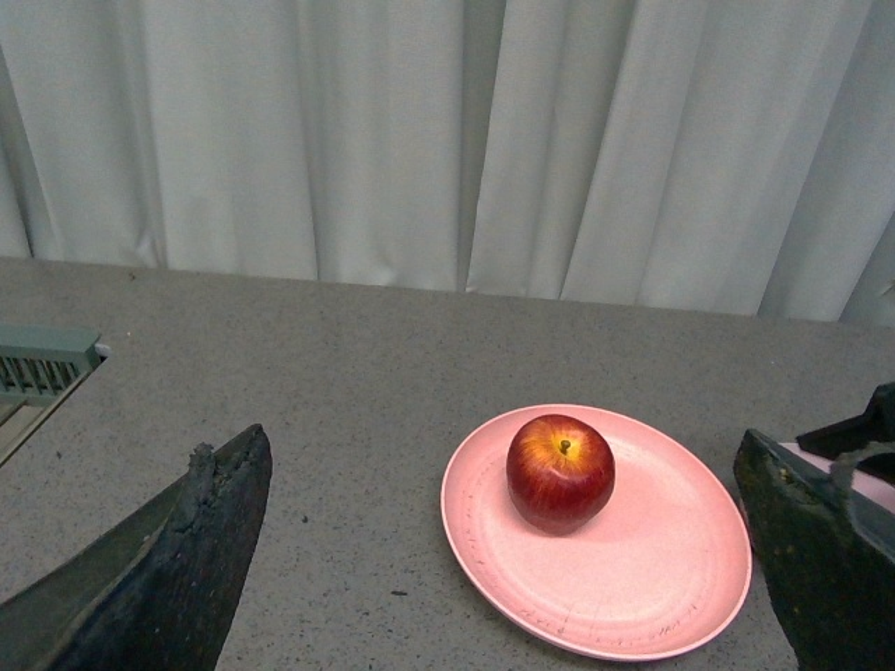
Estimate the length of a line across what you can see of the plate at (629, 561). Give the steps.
Physical size: about 22.2 cm
Edges: (445, 472), (747, 593)
Size in pixels = sqrt((747 - 445)^2 + (593 - 472)^2) = 325 px
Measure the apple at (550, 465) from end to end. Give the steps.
Physical size: about 8.0 cm
Edges: (517, 431), (598, 513)
Size in pixels = sqrt((598 - 517)^2 + (513 - 431)^2) = 115 px
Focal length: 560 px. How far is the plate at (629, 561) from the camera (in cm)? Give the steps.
Distance from the camera = focal length * physical size / size in pixels = 560 * 22.2 / 325 = 38.3 cm
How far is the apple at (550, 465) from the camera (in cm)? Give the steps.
Distance from the camera = focal length * physical size / size in pixels = 560 * 8.0 / 115 = 39.0 cm
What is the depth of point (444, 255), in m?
0.717
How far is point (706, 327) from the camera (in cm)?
70.6
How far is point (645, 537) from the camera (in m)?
0.422
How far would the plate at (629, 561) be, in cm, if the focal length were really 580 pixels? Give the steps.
Distance from the camera = focal length * physical size / size in pixels = 580 * 22.2 / 325 = 39.6 cm
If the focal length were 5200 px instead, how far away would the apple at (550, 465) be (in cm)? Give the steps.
Distance from the camera = focal length * physical size / size in pixels = 5200 * 8.0 / 115 = 361.7 cm
